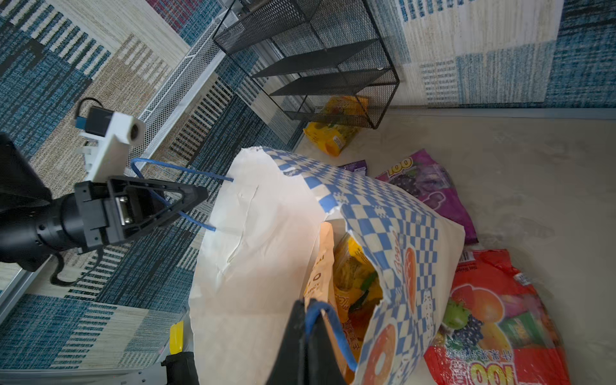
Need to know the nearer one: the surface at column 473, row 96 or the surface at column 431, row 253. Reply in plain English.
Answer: The surface at column 431, row 253, it seems.
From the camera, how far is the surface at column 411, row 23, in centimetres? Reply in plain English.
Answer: 41 centimetres.
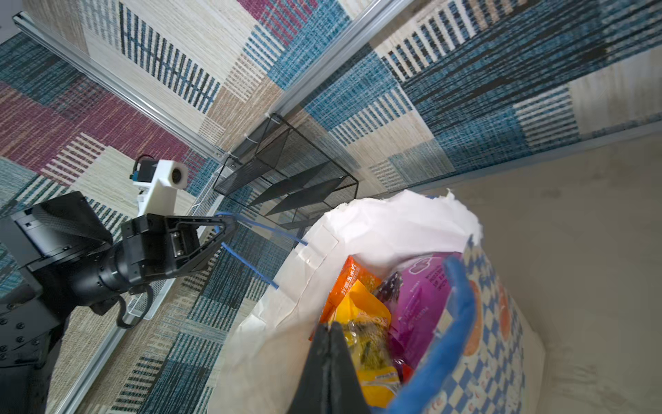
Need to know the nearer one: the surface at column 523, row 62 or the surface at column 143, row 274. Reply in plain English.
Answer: The surface at column 143, row 274, it seems.
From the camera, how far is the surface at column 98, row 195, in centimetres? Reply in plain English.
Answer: 63 centimetres.
